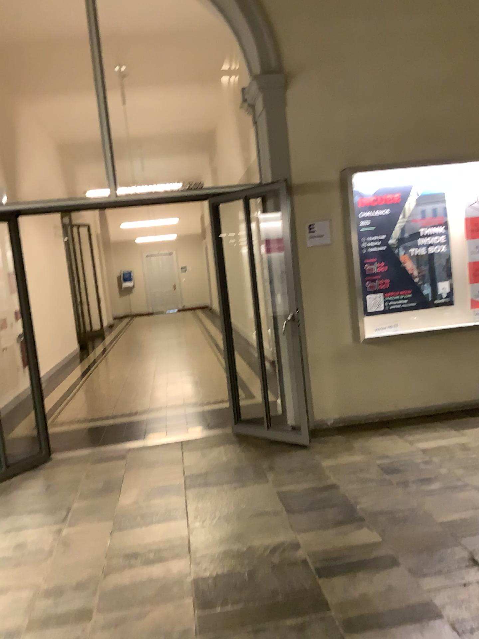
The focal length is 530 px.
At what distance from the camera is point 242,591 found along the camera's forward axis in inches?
97.0

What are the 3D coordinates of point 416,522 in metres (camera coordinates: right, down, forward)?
(0.98, 1.15, 2.93)

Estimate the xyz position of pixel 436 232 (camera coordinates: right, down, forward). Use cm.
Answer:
(174, -71, 468)

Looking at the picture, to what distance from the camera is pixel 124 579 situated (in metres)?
2.65

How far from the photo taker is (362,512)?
3.10 m

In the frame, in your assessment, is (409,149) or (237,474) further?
(409,149)

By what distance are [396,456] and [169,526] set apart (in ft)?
5.75

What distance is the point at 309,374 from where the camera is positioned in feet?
15.3

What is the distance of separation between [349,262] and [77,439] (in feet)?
9.56

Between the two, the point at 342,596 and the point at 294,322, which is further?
the point at 294,322

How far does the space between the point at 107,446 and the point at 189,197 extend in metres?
2.29

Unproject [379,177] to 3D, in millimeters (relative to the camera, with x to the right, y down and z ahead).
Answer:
(1206, -1158, 4551)

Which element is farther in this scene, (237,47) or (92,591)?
(237,47)

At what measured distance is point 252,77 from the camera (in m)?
4.50

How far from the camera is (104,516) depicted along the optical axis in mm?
3369

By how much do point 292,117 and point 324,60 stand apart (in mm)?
552

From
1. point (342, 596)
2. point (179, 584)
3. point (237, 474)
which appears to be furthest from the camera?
point (237, 474)

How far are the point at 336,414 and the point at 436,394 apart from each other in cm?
95

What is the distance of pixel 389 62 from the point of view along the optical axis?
4.55 metres

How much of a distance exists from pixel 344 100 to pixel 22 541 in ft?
13.4

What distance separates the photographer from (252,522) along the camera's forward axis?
10.2 feet

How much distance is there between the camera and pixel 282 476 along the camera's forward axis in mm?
3727

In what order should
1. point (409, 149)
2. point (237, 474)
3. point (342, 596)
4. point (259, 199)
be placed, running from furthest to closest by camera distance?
point (409, 149) → point (259, 199) → point (237, 474) → point (342, 596)
